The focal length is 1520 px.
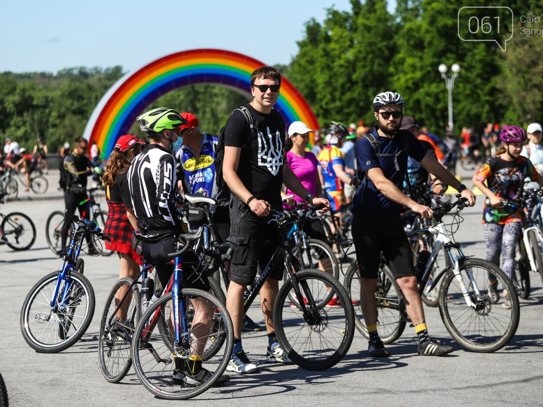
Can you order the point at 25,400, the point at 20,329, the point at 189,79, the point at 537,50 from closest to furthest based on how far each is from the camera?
the point at 25,400, the point at 20,329, the point at 189,79, the point at 537,50

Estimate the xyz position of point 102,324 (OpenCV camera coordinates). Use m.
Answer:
(-1.20, 0.86, 10.80)

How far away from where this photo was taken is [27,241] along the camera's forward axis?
1110 inches

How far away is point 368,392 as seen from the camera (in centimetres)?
1021

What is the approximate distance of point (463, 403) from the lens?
376 inches

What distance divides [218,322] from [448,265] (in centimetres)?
361

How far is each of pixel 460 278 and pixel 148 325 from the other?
314 centimetres

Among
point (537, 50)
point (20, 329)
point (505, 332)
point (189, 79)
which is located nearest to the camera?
point (505, 332)

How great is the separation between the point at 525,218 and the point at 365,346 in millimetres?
3708

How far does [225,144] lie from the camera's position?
1106 cm

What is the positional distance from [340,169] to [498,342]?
916cm

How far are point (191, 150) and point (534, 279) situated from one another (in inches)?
258

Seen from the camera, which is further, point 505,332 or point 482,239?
point 482,239

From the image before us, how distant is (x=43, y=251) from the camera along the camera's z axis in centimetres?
2782

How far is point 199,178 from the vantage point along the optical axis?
46.8ft

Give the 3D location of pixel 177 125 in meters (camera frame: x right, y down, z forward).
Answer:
(-0.66, -0.54, 10.62)

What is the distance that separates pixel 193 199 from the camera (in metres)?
12.2

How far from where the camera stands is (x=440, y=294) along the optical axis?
1227cm

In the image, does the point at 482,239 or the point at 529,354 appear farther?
the point at 482,239

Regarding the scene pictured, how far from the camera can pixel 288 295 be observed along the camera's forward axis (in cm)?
1198

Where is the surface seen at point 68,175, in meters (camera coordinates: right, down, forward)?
(-3.35, -0.46, 25.03)

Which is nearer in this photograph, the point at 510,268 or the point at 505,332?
the point at 505,332

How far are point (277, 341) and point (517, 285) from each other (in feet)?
18.3
